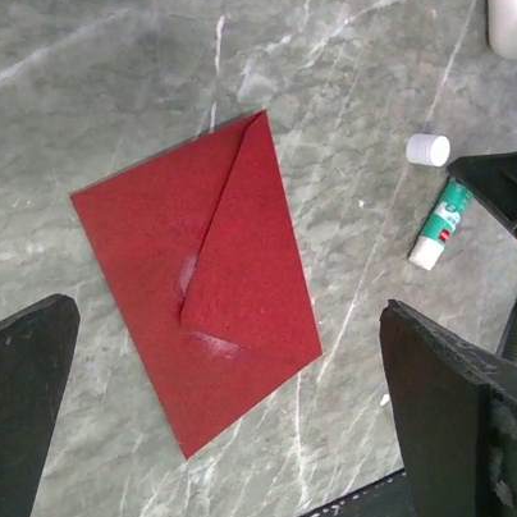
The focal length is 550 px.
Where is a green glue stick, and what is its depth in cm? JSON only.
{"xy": [444, 219], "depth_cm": 39.1}
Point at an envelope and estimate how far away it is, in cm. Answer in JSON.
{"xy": [184, 219], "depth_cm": 27.6}
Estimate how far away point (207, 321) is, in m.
0.30
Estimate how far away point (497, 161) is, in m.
0.37
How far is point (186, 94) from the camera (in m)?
0.26
